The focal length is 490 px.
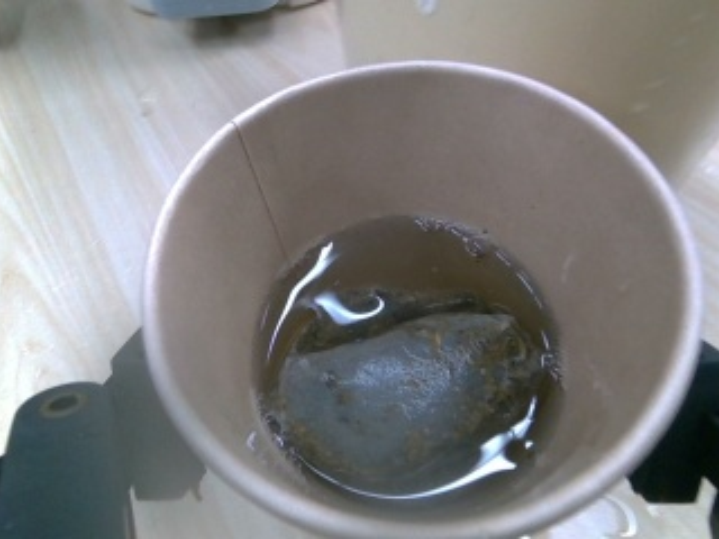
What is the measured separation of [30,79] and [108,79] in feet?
0.149

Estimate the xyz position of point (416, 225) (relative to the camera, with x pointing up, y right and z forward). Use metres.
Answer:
(0.011, 0.014, 0.120)

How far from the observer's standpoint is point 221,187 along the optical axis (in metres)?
0.084

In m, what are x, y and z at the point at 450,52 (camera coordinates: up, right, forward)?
(0.054, 0.022, 0.121)

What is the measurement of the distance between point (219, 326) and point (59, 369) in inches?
4.59

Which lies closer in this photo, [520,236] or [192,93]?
[520,236]

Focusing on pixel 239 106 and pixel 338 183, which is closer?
pixel 338 183

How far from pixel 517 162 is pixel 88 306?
6.40 inches

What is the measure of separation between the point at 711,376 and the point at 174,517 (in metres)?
0.137

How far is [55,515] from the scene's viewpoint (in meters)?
0.049

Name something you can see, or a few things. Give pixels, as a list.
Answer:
- teabag (403, 389)

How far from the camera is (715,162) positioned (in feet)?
0.687

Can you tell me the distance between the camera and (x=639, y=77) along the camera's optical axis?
4.33 inches

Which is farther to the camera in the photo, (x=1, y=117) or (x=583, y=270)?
(x=1, y=117)

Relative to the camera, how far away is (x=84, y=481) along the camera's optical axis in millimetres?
53

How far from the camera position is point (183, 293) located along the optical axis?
0.075 m

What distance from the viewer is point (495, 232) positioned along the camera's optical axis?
0.110 m

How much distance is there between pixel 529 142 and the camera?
0.290 feet
